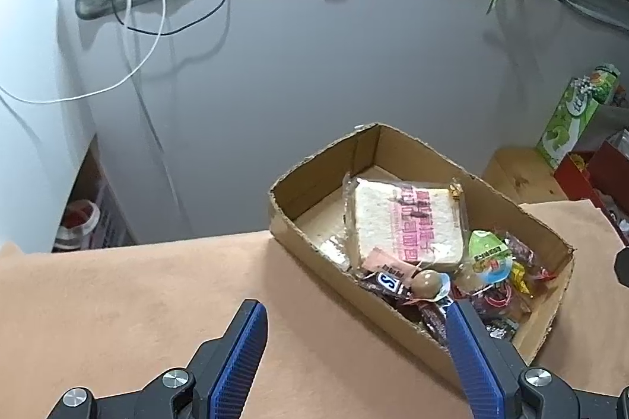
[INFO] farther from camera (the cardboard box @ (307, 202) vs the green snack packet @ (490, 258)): The cardboard box
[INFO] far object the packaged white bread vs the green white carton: The green white carton
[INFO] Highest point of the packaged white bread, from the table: 6.0 centimeters
